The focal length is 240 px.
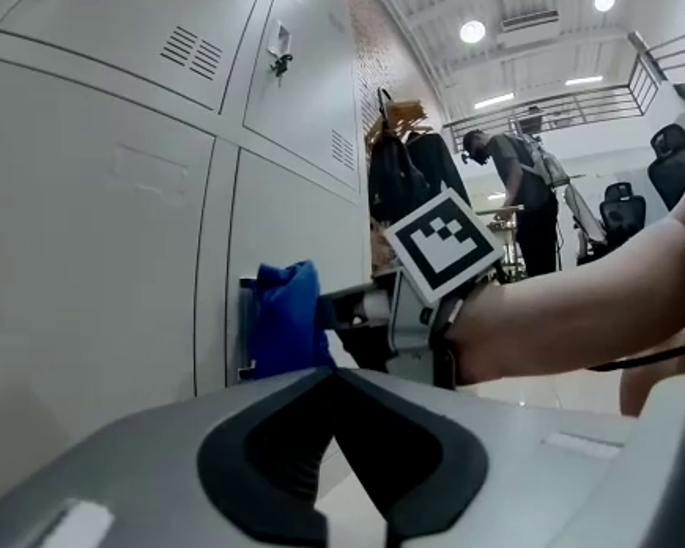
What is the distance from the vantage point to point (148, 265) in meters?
0.159

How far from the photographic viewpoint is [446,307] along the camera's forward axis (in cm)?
15.2

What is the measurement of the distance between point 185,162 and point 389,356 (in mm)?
256

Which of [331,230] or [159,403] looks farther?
[331,230]

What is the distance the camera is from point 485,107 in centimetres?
342.1

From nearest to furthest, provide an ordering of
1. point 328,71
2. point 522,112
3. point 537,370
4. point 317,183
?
point 537,370 → point 317,183 → point 328,71 → point 522,112

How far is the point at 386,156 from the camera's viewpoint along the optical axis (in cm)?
110.0

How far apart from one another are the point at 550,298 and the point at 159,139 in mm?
339

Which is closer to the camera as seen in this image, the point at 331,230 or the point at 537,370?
the point at 537,370

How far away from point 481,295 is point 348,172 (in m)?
0.344

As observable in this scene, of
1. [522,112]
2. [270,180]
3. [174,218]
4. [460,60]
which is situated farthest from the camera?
[522,112]

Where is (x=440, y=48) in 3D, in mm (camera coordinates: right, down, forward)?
(1595, -3537, 2685)

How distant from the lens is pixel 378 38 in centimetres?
206.1

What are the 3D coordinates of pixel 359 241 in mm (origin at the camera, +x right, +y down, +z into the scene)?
(32, -58, 427)

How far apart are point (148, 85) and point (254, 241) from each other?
0.195 metres

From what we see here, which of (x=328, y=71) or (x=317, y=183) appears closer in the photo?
(x=317, y=183)

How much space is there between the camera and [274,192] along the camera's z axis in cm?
27.4

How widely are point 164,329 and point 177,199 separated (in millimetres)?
115

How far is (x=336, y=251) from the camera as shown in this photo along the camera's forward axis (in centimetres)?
36.6

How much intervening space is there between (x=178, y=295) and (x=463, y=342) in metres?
0.229

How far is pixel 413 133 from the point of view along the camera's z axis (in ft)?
4.448

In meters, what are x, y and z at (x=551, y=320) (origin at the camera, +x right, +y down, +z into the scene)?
(0.139, 0.033, 0.130)

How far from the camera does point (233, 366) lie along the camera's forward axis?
0.217 m
